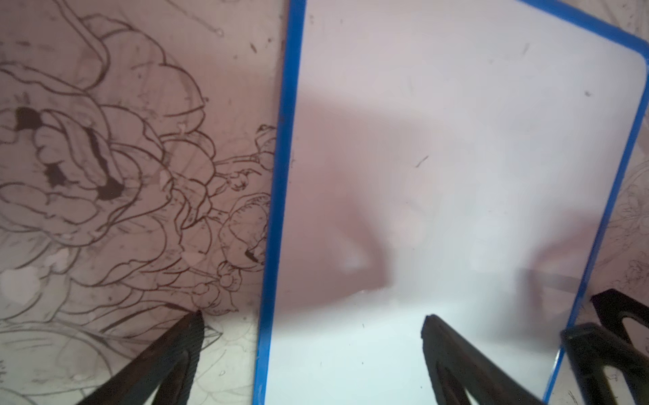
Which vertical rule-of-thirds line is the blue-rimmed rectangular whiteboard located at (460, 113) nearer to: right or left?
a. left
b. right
b
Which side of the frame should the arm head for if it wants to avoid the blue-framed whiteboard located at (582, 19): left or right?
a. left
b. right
a
